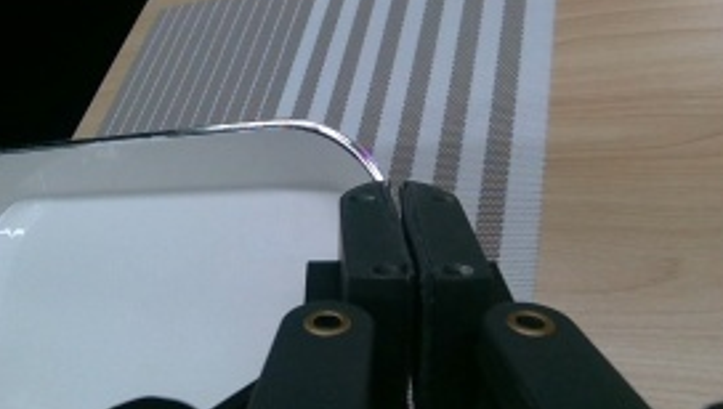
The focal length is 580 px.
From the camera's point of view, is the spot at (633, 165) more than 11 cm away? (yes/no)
yes
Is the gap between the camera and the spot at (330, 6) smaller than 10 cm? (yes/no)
no
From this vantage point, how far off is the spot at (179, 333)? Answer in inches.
6.3
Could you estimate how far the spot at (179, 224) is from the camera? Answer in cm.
17.4
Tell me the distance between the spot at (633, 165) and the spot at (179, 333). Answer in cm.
18.0
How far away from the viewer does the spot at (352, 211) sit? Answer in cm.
9.6
